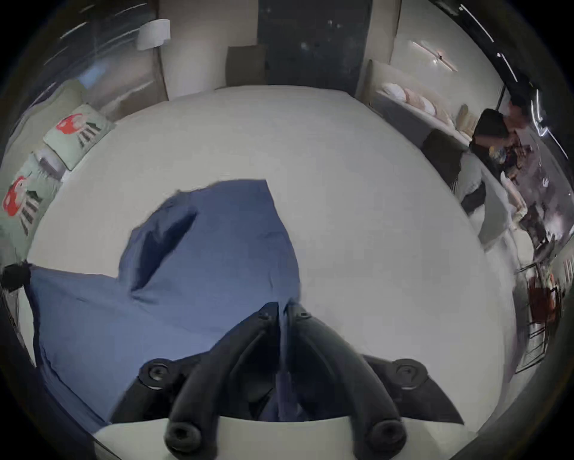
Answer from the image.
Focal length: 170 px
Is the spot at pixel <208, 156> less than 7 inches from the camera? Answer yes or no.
No.
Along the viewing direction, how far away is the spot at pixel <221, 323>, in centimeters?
Approx. 11.7 centimeters.
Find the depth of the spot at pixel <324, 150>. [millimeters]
Approx. 284 millimeters.
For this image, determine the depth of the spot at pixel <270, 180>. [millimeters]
Approx. 226 millimeters.
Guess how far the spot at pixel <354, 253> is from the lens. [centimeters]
Approx. 17.4 centimeters.
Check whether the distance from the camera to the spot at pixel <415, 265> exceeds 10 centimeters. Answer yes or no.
Yes.
